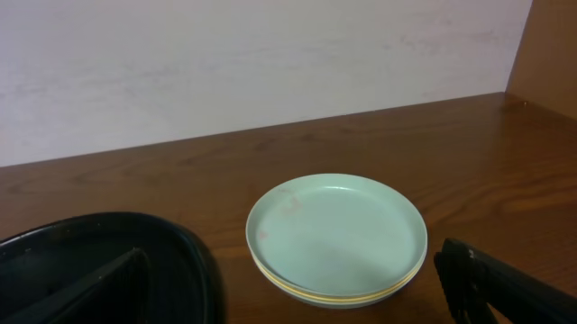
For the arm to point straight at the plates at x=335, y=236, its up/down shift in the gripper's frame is 6 in down.
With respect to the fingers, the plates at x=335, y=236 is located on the right.
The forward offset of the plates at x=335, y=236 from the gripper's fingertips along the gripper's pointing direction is 8 in.
